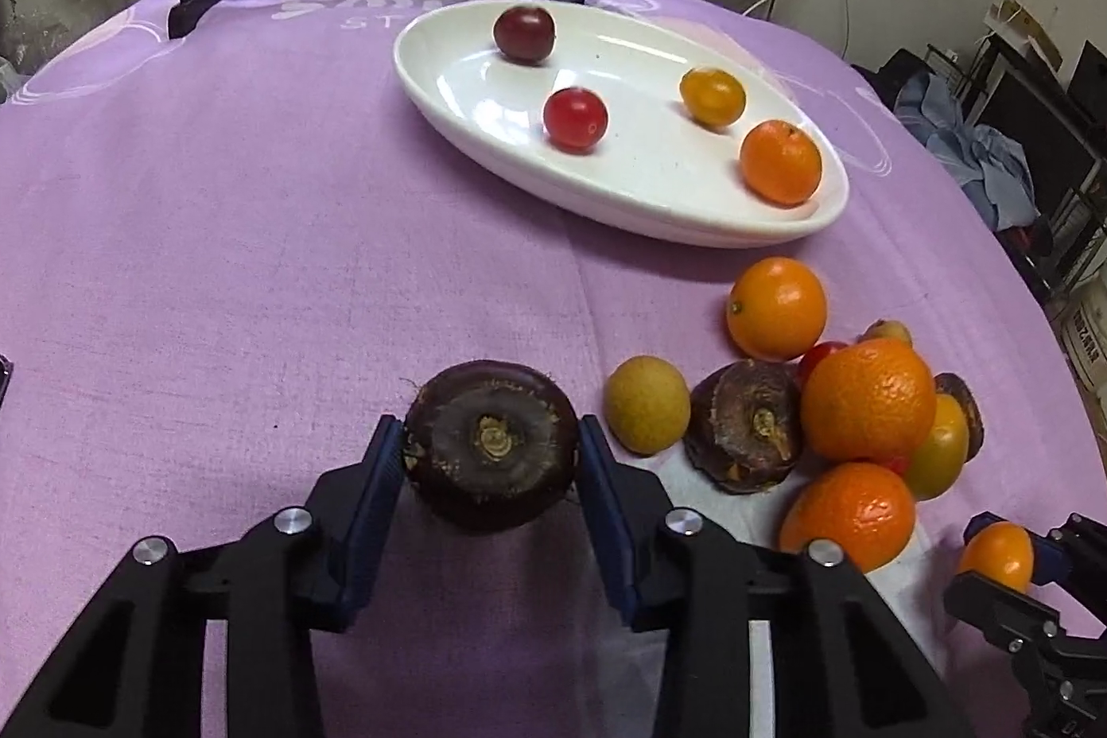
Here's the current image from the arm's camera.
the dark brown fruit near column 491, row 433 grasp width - 0.04 meters
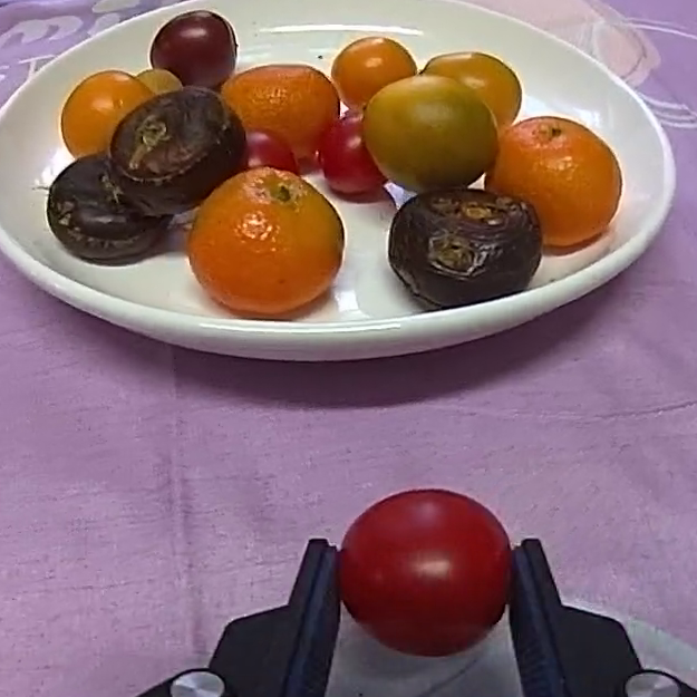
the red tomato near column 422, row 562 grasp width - 0.03 meters
